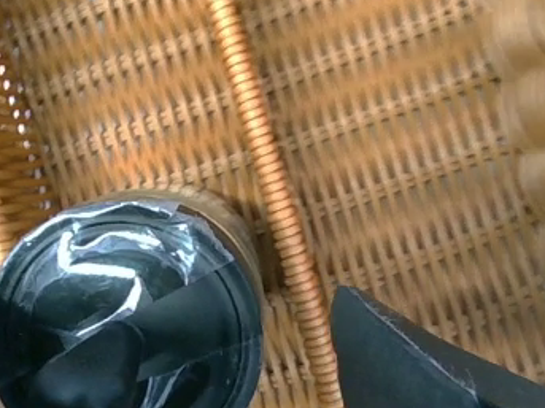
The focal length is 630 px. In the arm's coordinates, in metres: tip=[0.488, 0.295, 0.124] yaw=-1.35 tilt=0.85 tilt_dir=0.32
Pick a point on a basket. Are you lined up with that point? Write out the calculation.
Basket: at (359, 40)
Where the gripper would land if it went straight down: (162, 298)
Offset right in the image ≈ 0.058 m
Offset up in the image ≈ 0.082 m
Image right, in the arm's axes = (cos(yaw), sin(yaw)) = (cos(-1.35), sin(-1.35)) = (0.219, -0.976)
Image up, in the arm's axes = (-sin(yaw), cos(yaw)) = (0.976, 0.219)
Move = offset right × image right + offset up × image up = 0.058 × (0.219, -0.976) + 0.082 × (0.976, 0.219) = (0.093, -0.039) m
New position = tip + move = (0.488, 0.295) + (0.093, -0.039) = (0.581, 0.256) m
Distance to move = √(0.093² + (-0.039)²) = 0.101 m
Lined up (within 0.02 m)? 0.101 ≥ 0.02, so no
